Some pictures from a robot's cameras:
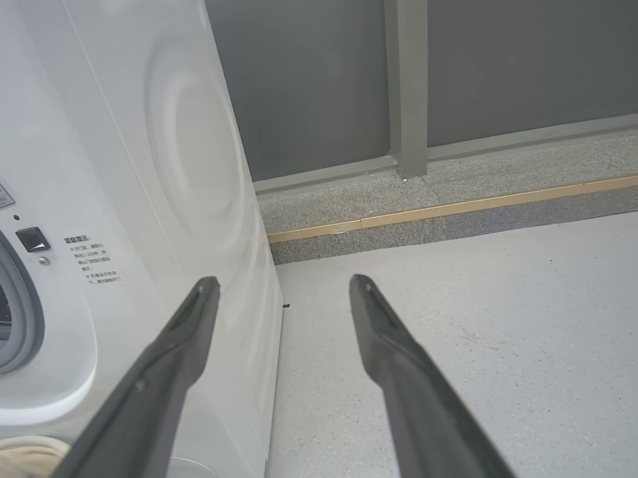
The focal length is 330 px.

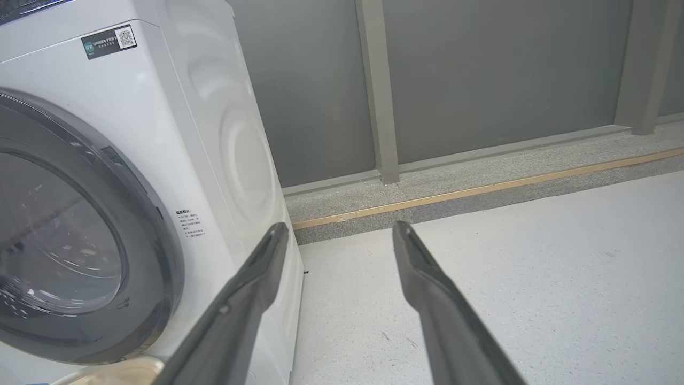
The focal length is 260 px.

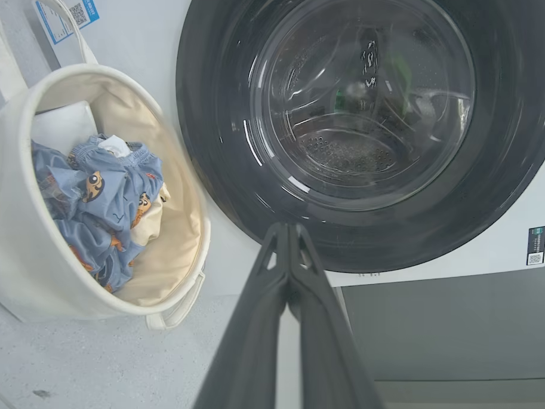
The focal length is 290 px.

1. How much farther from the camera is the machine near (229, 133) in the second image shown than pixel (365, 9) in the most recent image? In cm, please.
15.7
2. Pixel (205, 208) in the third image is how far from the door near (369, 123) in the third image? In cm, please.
31.7
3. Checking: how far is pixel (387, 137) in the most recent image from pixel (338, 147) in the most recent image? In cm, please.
7.8
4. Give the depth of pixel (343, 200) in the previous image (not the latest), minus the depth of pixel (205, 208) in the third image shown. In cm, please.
78.2
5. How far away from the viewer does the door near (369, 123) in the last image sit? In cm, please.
43.8
